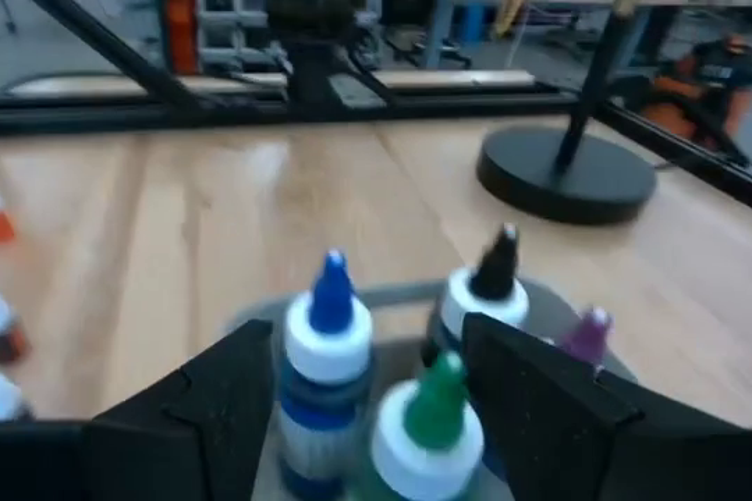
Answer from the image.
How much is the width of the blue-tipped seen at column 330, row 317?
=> 11 millimeters
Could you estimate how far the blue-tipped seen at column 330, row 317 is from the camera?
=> 132 millimeters
